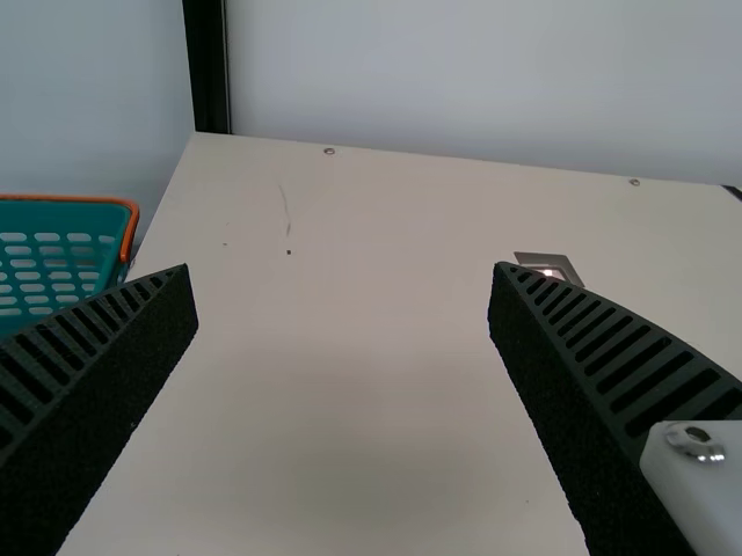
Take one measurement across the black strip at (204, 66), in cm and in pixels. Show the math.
Real size ≈ 4.2 cm
Edges: (190, 67), (227, 66)
Apparent size = √((227 − 190)² + (67 − 66)²) = 37 px
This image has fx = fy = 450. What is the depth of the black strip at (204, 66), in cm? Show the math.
Distance from the camera = focal length × real size / apparent size = 450 × 4.2 / 37 = 51.1 cm
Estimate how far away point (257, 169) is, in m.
0.516
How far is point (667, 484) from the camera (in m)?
0.060
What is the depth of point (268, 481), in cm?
26.3
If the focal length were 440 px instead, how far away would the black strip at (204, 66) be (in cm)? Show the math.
Distance from the camera = focal length × real size / apparent size = 440 × 4.2 / 37 = 49.9 cm
